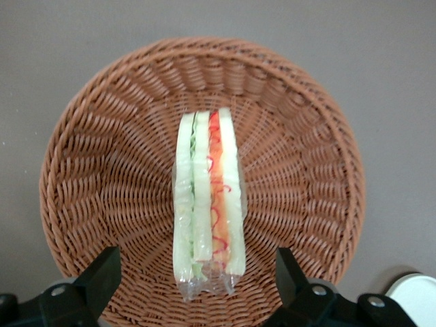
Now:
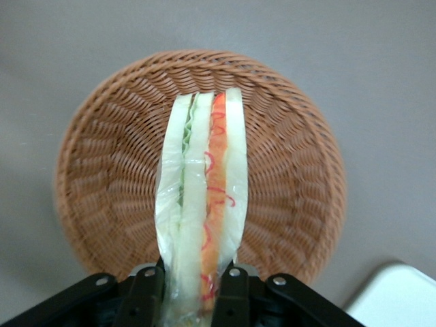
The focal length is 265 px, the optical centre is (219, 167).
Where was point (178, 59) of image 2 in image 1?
[186, 47]
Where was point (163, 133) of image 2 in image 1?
[165, 130]
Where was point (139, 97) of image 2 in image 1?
[141, 89]
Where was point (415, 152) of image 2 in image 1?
[424, 153]
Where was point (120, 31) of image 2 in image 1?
[120, 24]
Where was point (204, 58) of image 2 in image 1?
[214, 47]
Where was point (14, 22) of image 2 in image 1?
[0, 10]
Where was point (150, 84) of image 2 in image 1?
[154, 75]
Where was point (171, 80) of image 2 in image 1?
[176, 71]
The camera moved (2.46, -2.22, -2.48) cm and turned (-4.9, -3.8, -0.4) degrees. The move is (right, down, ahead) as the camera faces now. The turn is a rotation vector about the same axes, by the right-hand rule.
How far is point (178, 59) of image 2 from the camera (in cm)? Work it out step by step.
Same point in image 1: (186, 47)
Lens distortion: small
Without the rotation = (186, 47) rotated by (4.9, 3.8, 0.4) degrees = (204, 19)
Disparity in y = 19 - 59 = -40 px
Pixels from centre = 19 - 167 = -148 px
Depth = (focal length * move down - pixels from centre * move ahead) / disparity = (265 * (-2.22) - (-148) * (-2.48)) / (-40) = (-588.3 - 367.04) / (-40) = -955.34 / (-40) = 23.9 cm
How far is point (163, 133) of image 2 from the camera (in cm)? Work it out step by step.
Same point in image 1: (165, 130)
Lens distortion: small
Without the rotation = (165, 130) rotated by (4.9, 3.8, 0.4) degrees = (183, 107)
Disparity in y = 107 - 133 = -26 px
Pixels from centre = 107 - 167 = -60 px
Depth = (focal length * move down - pixels from centre * move ahead) / disparity = (265 * (-2.22) - (-60) * (-2.48)) / (-26) = (-588.3 - 148.8) / (-26) = -737.1 / (-26) = 28.4 cm
